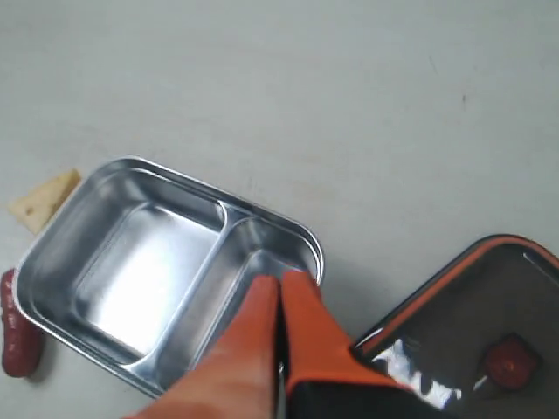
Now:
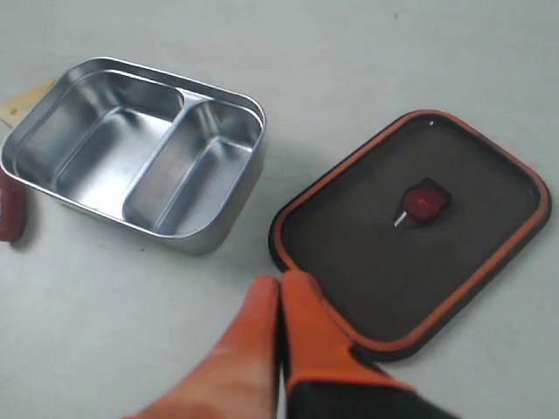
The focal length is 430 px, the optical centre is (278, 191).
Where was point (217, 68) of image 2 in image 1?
[257, 154]
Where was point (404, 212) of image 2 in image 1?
[485, 375]
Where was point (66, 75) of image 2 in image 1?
[91, 178]
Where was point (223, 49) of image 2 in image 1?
[264, 129]
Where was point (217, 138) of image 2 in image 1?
[260, 251]
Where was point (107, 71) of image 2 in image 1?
[137, 169]
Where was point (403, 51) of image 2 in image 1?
[474, 146]
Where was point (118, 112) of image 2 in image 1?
[146, 208]
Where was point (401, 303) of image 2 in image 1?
out of view
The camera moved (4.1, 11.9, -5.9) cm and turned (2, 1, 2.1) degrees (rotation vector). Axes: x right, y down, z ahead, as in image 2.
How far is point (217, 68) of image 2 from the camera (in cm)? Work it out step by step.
In image 1: (257, 154)
Lens distortion: small
With the camera's turn undone = (257, 154) rotated by (-2, -1, -2.1) degrees = (248, 170)
Disparity in y = 170 - 68 = 102 px
Pixels from centre = 170 - 191 = -21 px
Depth = (focal length · move down - pixels from centre · move ahead) / disparity = (430 · 11.9 - (-21) · (-5.9)) / 102 = (5117 - 123.9) / 102 = 4993.1 / 102 = 49.0 cm
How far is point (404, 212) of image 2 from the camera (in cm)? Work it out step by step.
In image 1: (485, 375)
Lens distortion: small
With the camera's turn undone = (485, 375) rotated by (-2, -1, -2.1) degrees = (486, 384)
Disparity in y = 384 - 212 = 172 px
Pixels from centre = 384 - 191 = 193 px
Depth = (focal length · move down - pixels from centre · move ahead) / disparity = (430 · 11.9 - 193 · (-5.9)) / 172 = (5117 - (-1138.7)) / 172 = 6255.7 / 172 = 36.4 cm
